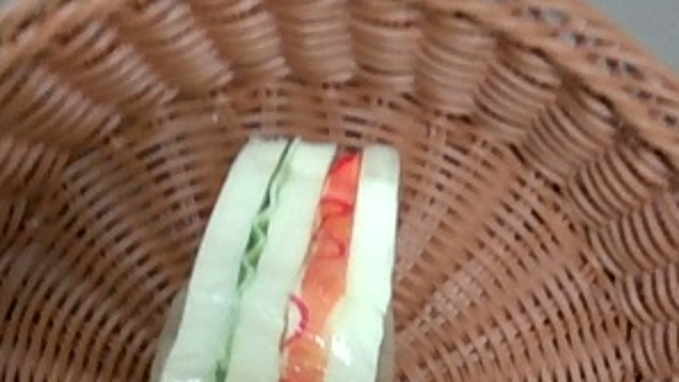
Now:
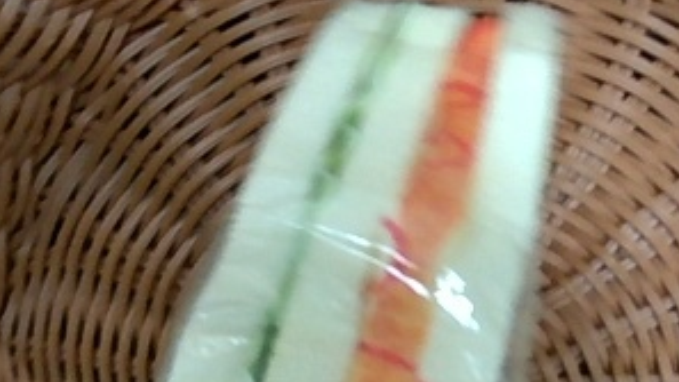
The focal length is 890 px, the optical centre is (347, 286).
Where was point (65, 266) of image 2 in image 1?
[17, 335]
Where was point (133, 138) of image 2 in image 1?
[73, 237]
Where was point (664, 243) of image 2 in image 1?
[464, 304]
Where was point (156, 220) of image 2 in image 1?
[91, 298]
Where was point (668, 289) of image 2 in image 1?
[469, 336]
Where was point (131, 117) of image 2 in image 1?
[71, 221]
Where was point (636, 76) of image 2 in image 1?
[438, 187]
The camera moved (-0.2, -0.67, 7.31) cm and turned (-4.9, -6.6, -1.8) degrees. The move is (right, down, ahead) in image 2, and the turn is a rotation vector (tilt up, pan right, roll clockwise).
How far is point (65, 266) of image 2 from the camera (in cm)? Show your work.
In image 1: (17, 335)
Lens distortion: small
Without the rotation = (17, 335) rotated by (4.9, 6.6, 1.8) degrees = (129, 250)
Shift in x = 129 - 65 = 64 px
Pixels from centre = 129 - 347 = -218 px
Depth = (focal length * move right - pixels from centre * move ahead) / shift = (890 * (-0.2) - (-218) * 7.31) / 64 = (-178 - (-1593.58)) / 64 = 1415.58 / 64 = 22.1 cm
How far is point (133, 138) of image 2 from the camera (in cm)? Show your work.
In image 1: (73, 237)
Lens distortion: small
Without the rotation = (73, 237) rotated by (4.9, 6.6, 1.8) degrees = (183, 156)
Shift in x = 183 - 133 = 50 px
Pixels from centre = 183 - 347 = -164 px
Depth = (focal length * move right - pixels from centre * move ahead) / shift = (890 * (-0.2) - (-164) * 7.31) / 50 = (-178 - (-1198.84)) / 50 = 1020.84 / 50 = 20.4 cm
